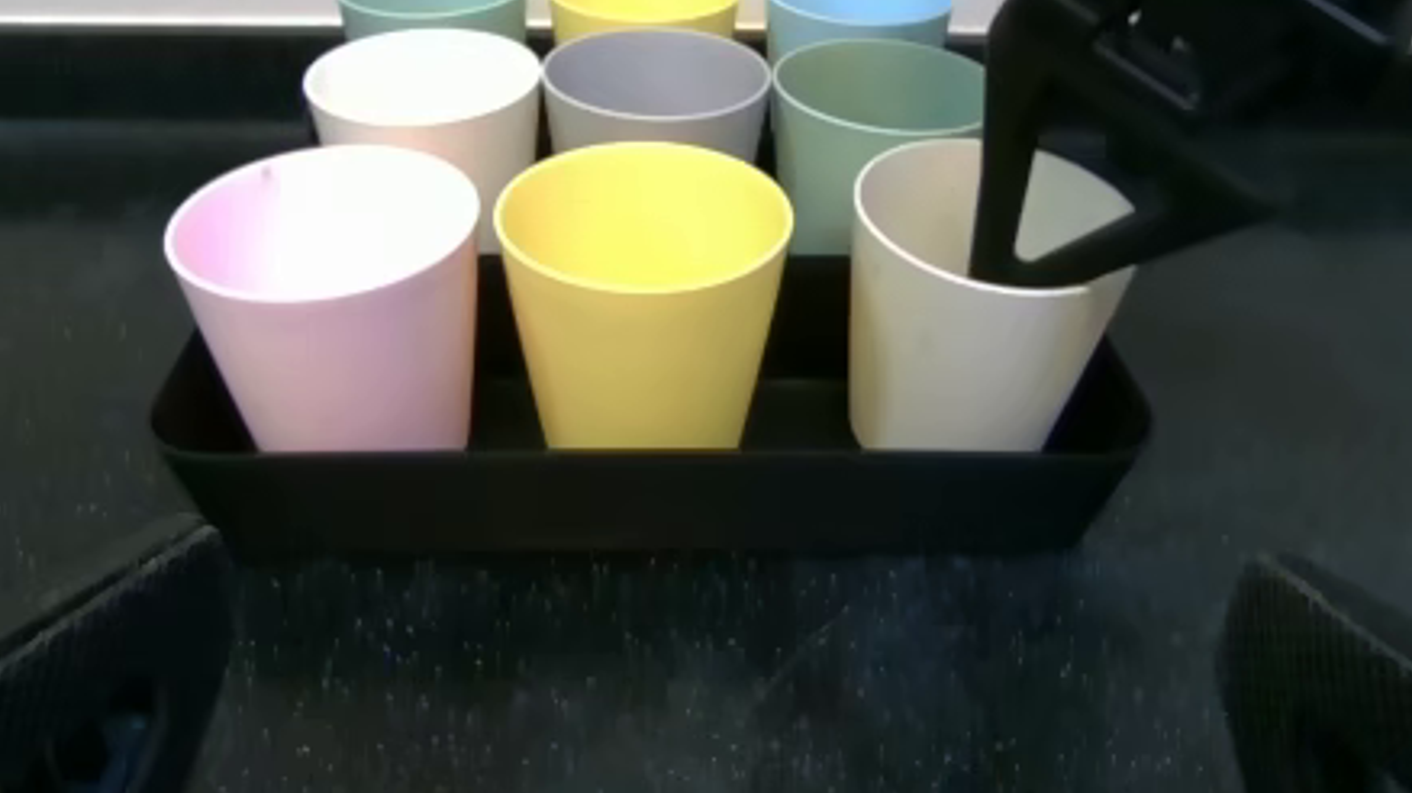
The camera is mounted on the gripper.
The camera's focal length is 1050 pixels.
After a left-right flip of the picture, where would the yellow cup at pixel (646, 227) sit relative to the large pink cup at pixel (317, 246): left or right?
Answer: left
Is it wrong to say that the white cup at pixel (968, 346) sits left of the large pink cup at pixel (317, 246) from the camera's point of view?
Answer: yes
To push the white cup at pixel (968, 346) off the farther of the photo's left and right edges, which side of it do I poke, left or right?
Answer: right
